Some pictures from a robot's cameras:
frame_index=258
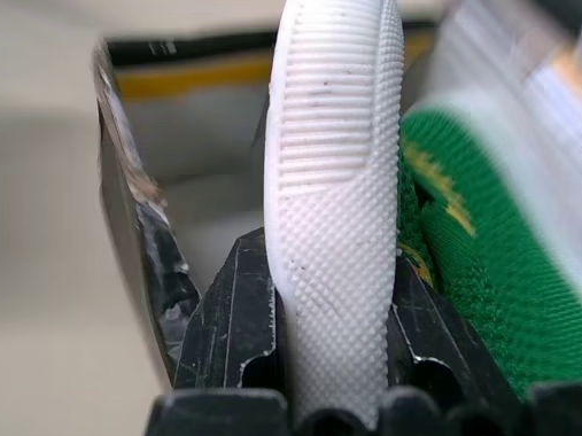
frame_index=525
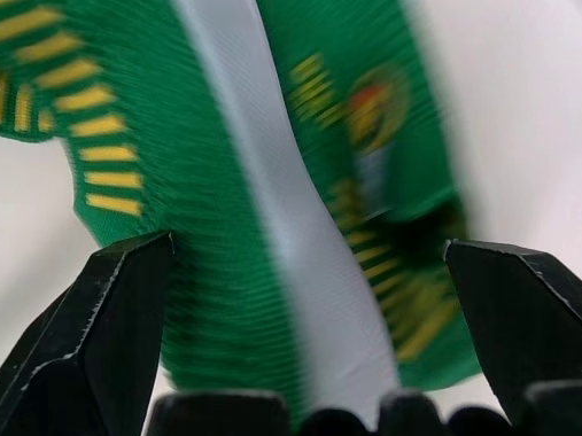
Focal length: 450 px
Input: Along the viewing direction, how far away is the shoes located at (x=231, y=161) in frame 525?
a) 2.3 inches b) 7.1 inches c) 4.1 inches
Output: c) 4.1 inches
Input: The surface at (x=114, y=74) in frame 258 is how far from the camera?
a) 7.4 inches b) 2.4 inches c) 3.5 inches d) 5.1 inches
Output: d) 5.1 inches
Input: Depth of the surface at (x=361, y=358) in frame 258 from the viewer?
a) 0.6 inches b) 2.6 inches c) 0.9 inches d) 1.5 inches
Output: b) 2.6 inches
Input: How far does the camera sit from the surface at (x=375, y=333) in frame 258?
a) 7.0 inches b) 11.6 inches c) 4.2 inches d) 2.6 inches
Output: d) 2.6 inches
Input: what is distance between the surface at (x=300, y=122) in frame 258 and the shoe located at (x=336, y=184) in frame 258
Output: 0.4 inches
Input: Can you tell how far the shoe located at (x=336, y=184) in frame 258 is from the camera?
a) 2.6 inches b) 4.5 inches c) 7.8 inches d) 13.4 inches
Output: a) 2.6 inches
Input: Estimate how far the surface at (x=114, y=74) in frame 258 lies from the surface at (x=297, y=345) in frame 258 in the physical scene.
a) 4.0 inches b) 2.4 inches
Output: a) 4.0 inches
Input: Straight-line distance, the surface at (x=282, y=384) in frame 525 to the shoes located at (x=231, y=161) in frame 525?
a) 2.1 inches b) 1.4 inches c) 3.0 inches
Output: a) 2.1 inches
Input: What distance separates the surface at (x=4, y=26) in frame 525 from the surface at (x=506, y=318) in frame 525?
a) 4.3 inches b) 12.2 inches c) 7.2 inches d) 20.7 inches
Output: a) 4.3 inches
